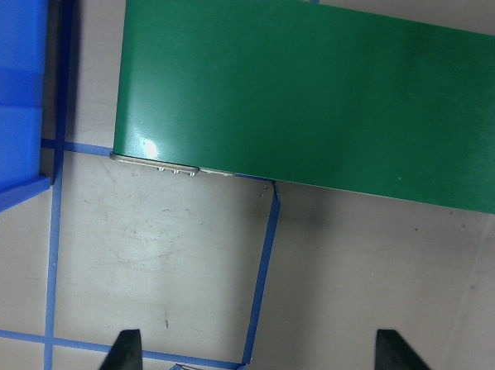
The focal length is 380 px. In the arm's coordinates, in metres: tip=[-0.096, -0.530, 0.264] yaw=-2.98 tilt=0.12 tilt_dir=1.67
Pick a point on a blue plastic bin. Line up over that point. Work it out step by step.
Blue plastic bin: pixel (7, 30)
Spot straight below the gripper: (245, 198)
Offset right in the image ~ -0.197 m
Offset up in the image ~ 0.160 m
Image right, in the arm's axes = (cos(yaw), sin(yaw)) = (cos(-2.98), sin(-2.98)) = (-0.987, -0.161)
Image up, in the arm's axes = (-sin(yaw), cos(yaw)) = (0.161, -0.987)
Move = offset right * image right + offset up * image up = -0.197 * (-0.987, -0.161) + 0.160 * (0.161, -0.987) = (0.220, -0.126) m
Target = tip + move = (-0.096, -0.530) + (0.220, -0.126) = (0.124, -0.656) m
Distance to move = sqrt(0.220**2 + (-0.126)**2) = 0.254 m
Lined up before moving (within 0.02 m)? 0.254 >= 0.02, so no
